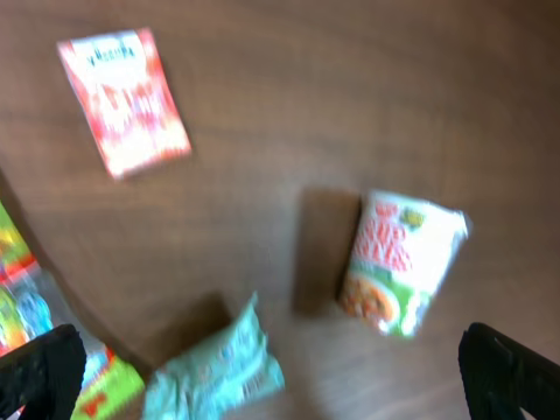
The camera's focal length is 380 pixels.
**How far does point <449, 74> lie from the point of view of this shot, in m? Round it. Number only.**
0.45

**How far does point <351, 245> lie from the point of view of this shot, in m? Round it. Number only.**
0.36

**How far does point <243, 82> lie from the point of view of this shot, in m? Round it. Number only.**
0.29

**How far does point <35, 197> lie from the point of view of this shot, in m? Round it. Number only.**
0.22

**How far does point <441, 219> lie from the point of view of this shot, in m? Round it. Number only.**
0.29

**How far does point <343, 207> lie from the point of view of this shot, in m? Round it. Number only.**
0.36

